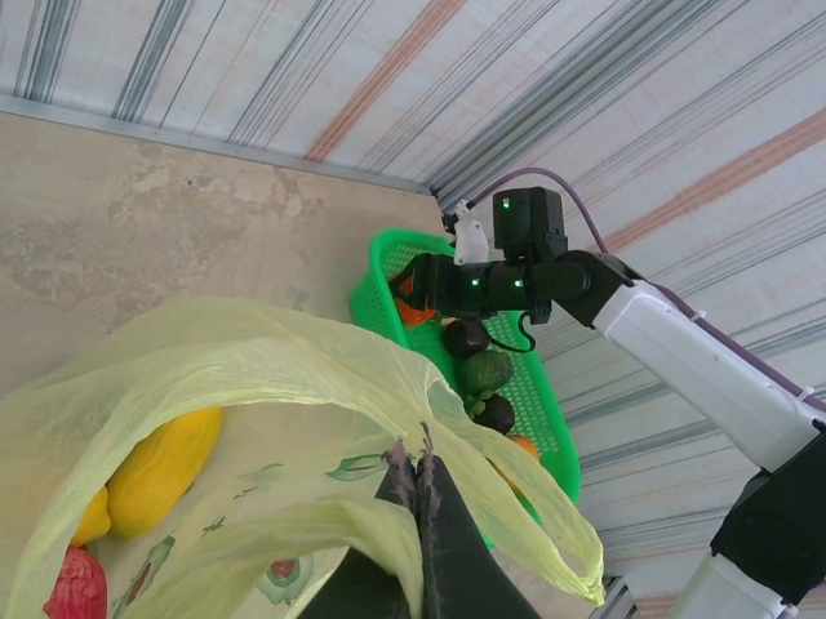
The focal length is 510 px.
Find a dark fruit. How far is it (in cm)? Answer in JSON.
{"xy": [465, 338], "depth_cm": 70.2}
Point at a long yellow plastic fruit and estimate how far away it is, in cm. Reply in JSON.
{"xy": [161, 466], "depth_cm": 36.2}
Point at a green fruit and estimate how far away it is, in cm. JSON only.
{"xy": [489, 372], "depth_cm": 67.6}
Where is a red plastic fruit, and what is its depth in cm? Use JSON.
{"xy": [76, 587], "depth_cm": 29.2}
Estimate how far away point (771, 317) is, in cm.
65.2
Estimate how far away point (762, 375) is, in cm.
38.9
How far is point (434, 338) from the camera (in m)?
0.725
